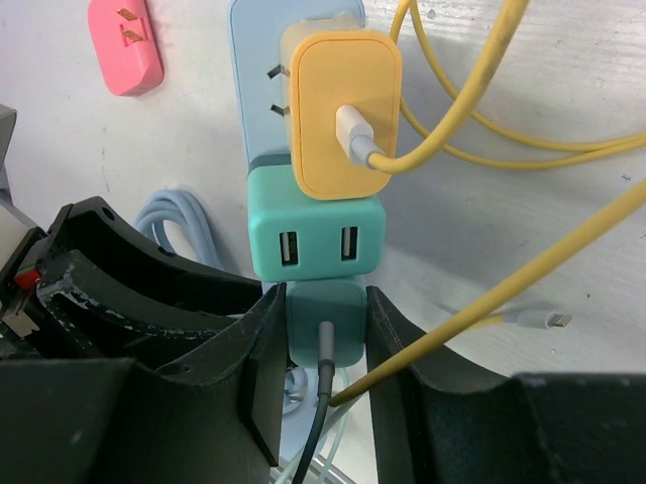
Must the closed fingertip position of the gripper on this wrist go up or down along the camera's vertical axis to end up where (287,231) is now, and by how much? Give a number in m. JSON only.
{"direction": "up", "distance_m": 0.023}

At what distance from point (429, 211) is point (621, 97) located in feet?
0.275

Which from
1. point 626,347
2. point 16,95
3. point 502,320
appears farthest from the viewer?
point 16,95

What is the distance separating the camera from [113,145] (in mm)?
344

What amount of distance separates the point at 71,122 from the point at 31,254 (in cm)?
29.6

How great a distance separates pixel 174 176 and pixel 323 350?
0.755 ft

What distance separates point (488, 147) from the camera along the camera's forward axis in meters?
0.167

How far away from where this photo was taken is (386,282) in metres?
0.217

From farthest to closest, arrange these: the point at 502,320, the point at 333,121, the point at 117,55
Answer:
1. the point at 117,55
2. the point at 502,320
3. the point at 333,121

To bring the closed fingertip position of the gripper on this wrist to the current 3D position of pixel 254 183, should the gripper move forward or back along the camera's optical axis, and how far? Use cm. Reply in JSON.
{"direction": "back", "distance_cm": 1.8}

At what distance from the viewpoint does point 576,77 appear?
142mm

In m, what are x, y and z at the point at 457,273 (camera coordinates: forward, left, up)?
(0.192, -0.061, -0.012)

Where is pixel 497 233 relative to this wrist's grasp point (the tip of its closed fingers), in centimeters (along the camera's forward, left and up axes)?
(2.6, -7.5, 2.5)

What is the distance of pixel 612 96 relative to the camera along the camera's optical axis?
0.138 metres

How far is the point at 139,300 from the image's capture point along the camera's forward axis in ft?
0.496

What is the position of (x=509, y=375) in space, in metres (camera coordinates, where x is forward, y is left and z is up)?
(0.034, -0.015, -0.011)

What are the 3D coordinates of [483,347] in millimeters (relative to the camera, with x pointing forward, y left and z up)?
(194, -75, -49)

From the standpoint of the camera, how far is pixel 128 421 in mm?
31

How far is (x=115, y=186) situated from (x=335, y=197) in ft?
1.041

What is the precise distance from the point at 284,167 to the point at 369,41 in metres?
0.053

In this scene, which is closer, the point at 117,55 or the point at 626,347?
the point at 626,347

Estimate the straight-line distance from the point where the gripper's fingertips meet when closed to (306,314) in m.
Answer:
0.038

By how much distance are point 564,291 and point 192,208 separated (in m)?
0.242

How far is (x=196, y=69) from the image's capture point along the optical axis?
10.06 inches

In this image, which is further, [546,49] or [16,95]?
[16,95]

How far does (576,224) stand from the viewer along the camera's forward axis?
0.513 ft

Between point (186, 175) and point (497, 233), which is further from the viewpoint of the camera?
point (186, 175)
